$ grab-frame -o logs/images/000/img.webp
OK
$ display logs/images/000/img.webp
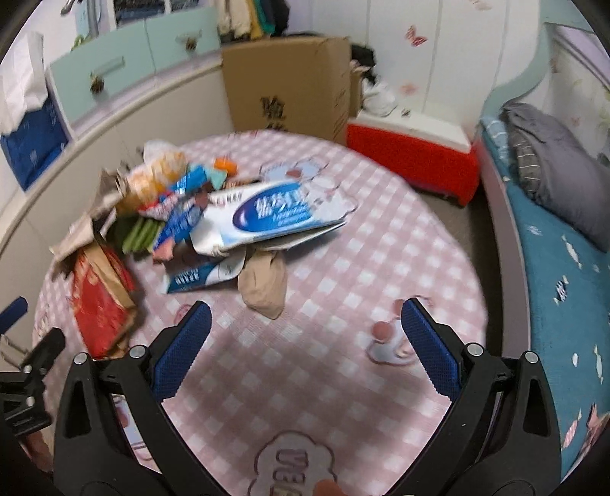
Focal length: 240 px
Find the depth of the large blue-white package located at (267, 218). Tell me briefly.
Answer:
Around 8.0 inches.
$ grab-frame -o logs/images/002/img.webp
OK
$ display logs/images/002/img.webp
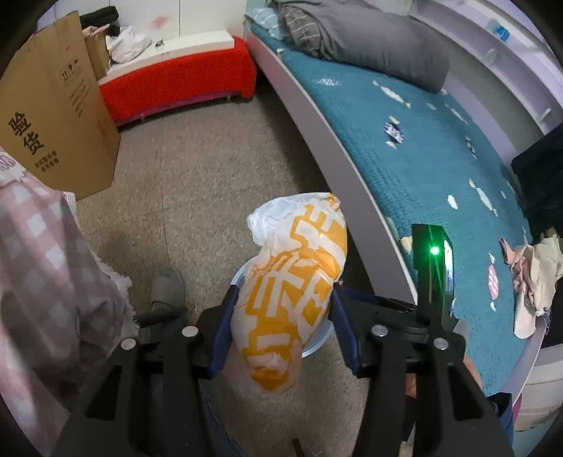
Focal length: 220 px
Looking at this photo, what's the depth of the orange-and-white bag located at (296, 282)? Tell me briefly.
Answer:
The orange-and-white bag located at (296, 282) sits about 3.9 inches away.
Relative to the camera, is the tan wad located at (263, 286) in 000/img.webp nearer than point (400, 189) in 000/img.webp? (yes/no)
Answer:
Yes
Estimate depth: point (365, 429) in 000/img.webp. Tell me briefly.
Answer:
Depth: 4.5 inches.
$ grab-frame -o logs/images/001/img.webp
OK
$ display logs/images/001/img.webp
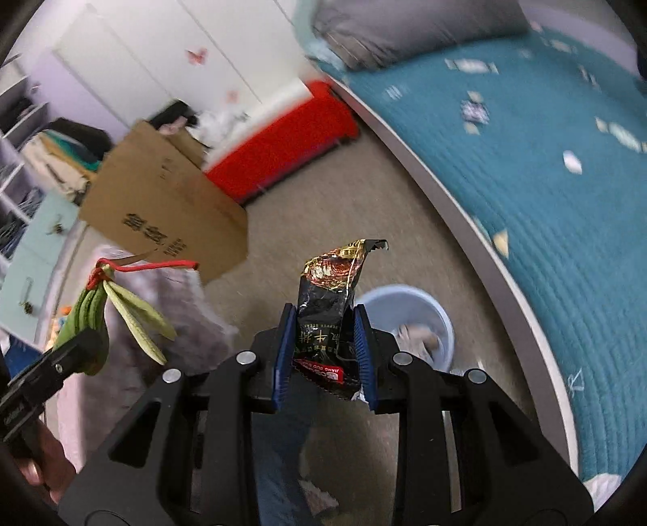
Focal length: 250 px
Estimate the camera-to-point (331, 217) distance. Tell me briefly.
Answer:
I'd say 42.2 inches.
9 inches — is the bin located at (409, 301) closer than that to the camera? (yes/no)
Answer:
No
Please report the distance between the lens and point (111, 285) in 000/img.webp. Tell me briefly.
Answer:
Its depth is about 5.5 inches.
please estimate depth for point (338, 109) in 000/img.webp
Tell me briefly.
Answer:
Point (338, 109) in 000/img.webp sits about 33.1 inches away.
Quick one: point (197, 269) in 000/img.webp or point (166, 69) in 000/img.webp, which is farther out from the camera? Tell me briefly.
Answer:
The more distant is point (166, 69) in 000/img.webp.
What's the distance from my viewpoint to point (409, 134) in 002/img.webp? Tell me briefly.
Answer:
It's roughly 20.2 inches from the lens.
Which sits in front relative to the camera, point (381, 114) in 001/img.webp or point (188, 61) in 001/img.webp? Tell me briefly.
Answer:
That would be point (381, 114) in 001/img.webp.
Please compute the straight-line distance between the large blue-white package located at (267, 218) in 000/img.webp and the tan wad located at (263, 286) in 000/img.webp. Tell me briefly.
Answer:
Just about 2.6 inches.
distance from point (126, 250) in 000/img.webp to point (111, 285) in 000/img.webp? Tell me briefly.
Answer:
I get 2.4 inches.
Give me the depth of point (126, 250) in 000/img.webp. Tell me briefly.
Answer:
Its depth is about 7.5 inches.
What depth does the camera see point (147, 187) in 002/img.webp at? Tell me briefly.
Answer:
Its depth is about 30.5 inches.
